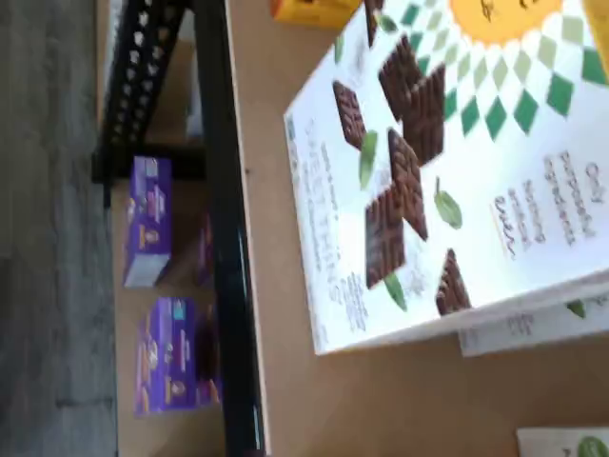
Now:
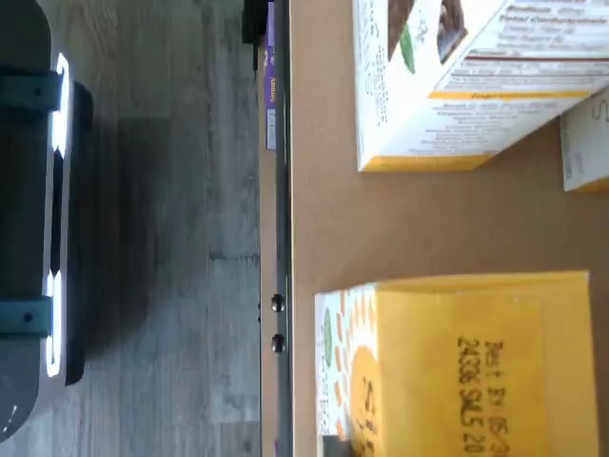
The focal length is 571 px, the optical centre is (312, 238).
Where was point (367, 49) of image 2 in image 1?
[332, 267]
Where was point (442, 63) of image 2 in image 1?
[441, 314]
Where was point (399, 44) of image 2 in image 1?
[383, 282]
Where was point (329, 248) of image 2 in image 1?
[300, 427]
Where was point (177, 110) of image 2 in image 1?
[19, 250]
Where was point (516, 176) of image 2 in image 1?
[429, 349]
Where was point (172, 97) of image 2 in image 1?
[13, 236]
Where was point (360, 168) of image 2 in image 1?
[319, 352]
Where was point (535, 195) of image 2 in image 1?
[444, 363]
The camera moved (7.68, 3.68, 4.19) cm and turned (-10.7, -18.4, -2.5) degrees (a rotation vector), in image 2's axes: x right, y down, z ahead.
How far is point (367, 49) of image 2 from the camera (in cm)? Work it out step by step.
Match in image 1: (332, 267)
Lens distortion: small
With the camera's turn undone = (332, 267) rotated by (10.7, 18.4, 2.5) degrees = (527, 162)
Disparity in x = 527 - 367 = 160 px
Pixels from centre = 527 - 312 = 215 px
Depth = (focal length * move right - pixels from centre * move ahead) / disparity = (571 * 7.68 - 215 * 4.19) / 160 = (4385.28 - 900.85) / 160 = 3484.43 / 160 = 21.8 cm
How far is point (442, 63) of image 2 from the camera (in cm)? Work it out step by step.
Match in image 1: (441, 314)
Lens distortion: small
With the camera's turn undone = (441, 314) rotated by (10.7, 18.4, 2.5) degrees = (653, 220)
Disparity in x = 653 - 442 = 211 px
Pixels from centre = 653 - 312 = 341 px
Depth = (focal length * move right - pixels from centre * move ahead) / disparity = (571 * 7.68 - 341 * 4.19) / 211 = (4385.28 - 1428.79) / 211 = 2956.49 / 211 = 14.0 cm
